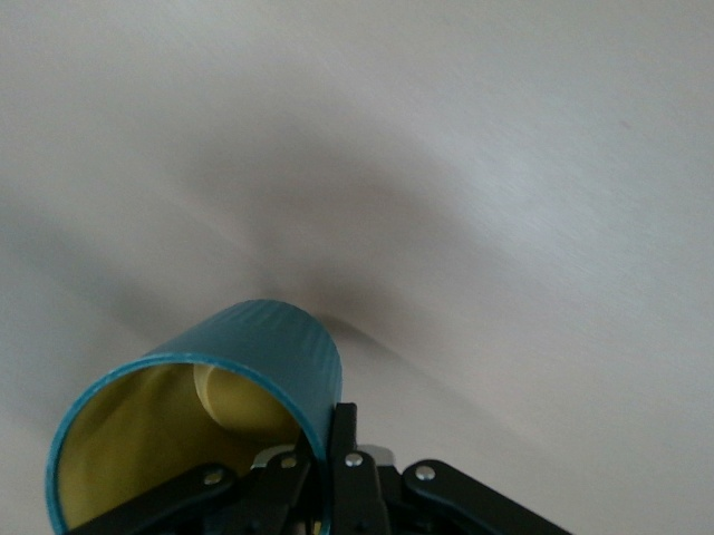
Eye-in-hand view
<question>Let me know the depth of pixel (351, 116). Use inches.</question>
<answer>8.1</answer>
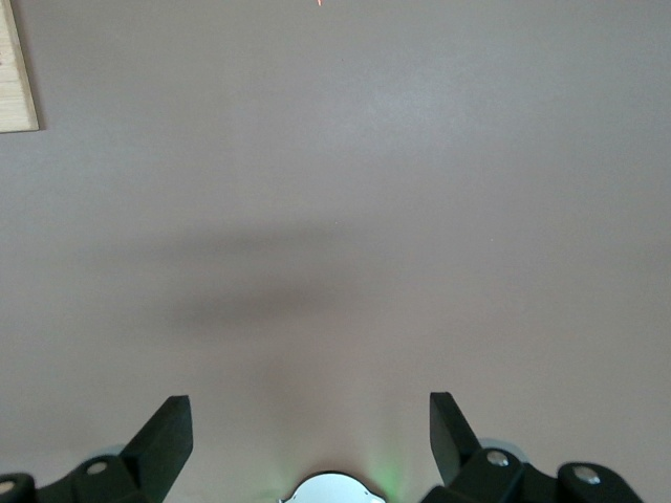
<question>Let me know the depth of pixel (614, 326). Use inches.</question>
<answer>24.8</answer>
